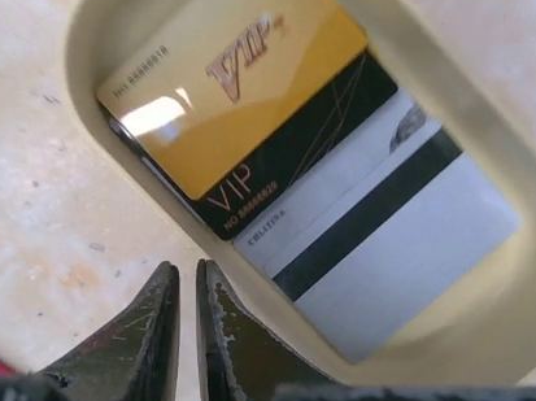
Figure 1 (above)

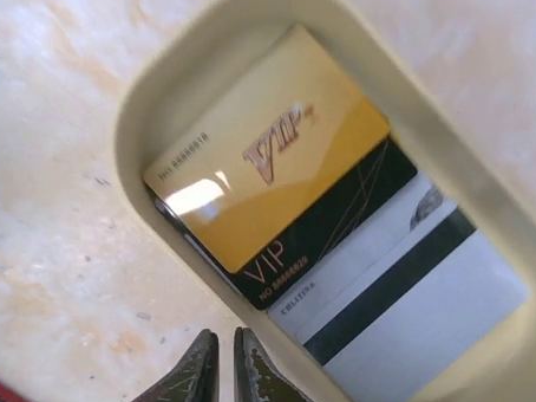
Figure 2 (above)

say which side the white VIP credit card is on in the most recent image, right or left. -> right
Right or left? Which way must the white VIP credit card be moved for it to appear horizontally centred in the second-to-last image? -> left
